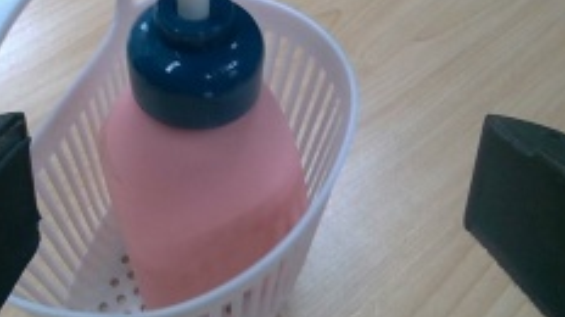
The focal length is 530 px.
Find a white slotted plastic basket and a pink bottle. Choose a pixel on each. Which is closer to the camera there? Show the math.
White slotted plastic basket: pixel (76, 284), depth ≈ 22.7 cm
Pink bottle: pixel (198, 152), depth ≈ 14.8 cm
Comparison: 14.8 < 22.7
Closer to the camera: pink bottle
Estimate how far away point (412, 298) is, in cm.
23.7
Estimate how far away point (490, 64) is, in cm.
31.9
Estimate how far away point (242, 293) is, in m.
0.152
